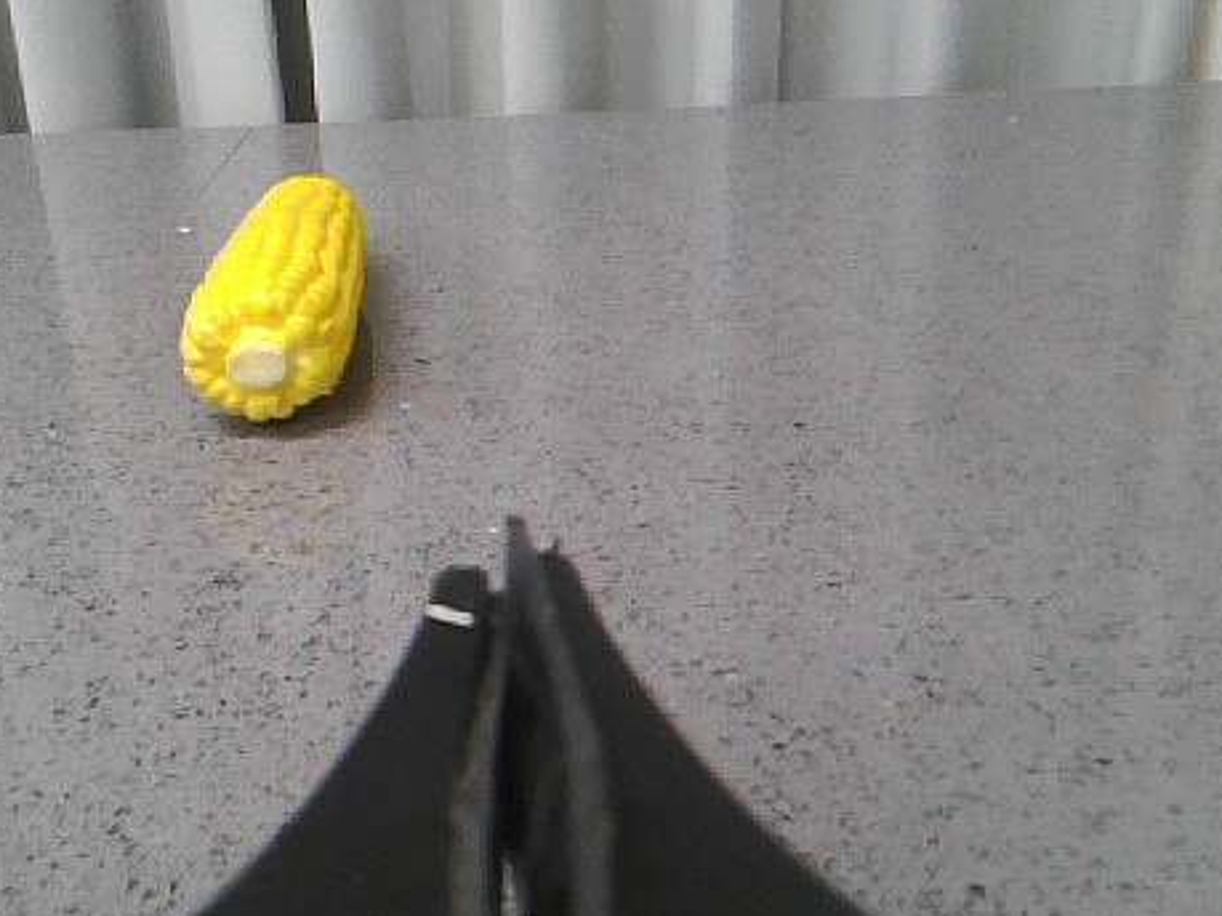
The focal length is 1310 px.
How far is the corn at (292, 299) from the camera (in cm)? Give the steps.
Real span ≈ 5.0 cm
Edge pixels: (207, 271), (361, 323)
Span in the image = √((361 - 207)² + (323 - 271)²) = 163 px
Distance from the camera = focal length · real span / span in the image = 1310 · 5.0 / 163 = 40.2 cm
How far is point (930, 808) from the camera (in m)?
0.236
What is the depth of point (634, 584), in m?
0.307
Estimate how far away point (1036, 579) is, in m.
0.301
